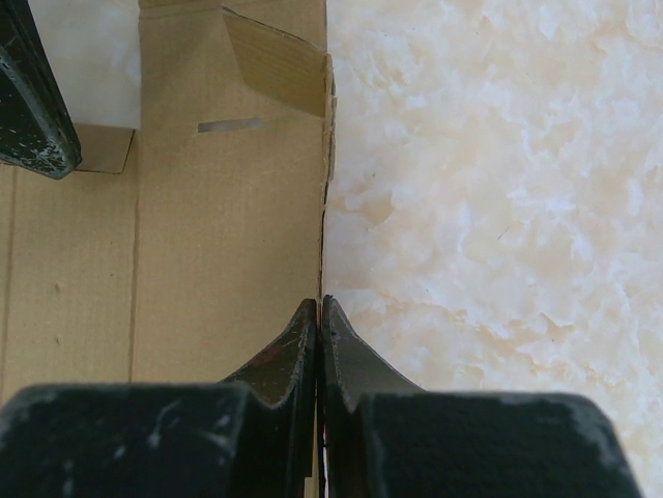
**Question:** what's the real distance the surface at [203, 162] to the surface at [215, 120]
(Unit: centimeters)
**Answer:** 2.0 centimeters.

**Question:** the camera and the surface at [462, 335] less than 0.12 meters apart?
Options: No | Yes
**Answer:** No

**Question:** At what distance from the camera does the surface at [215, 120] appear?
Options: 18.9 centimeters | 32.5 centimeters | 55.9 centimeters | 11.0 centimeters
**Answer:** 18.9 centimeters

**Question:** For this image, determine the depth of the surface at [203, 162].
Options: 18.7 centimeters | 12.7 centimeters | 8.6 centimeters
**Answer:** 18.7 centimeters

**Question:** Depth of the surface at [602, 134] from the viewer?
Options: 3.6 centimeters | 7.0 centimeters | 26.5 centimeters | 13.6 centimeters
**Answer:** 26.5 centimeters

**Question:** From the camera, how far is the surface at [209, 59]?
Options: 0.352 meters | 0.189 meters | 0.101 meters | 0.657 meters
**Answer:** 0.189 meters

